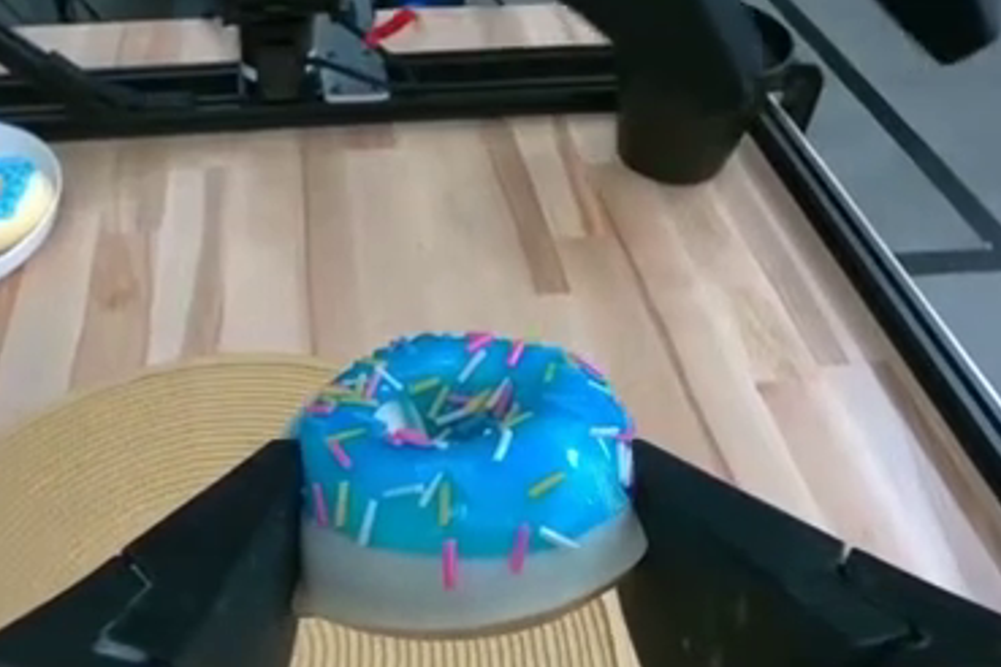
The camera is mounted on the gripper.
Operator: To help a person at the camera spot the blue donut @ (9,169), should I tell them it's left or right of the blue-iced donut @ (505,424)?
Robot: Left.
Operator: Suppose the image is mirrored so that its top and bottom trade places. Is the blue donut @ (9,169) then on the left or right side?
Robot: Left.
Operator: If an ultrasonic sensor beside the lens pinged both, which echo would return last: the blue donut @ (9,169) or the blue-iced donut @ (505,424)?
Robot: The blue donut.
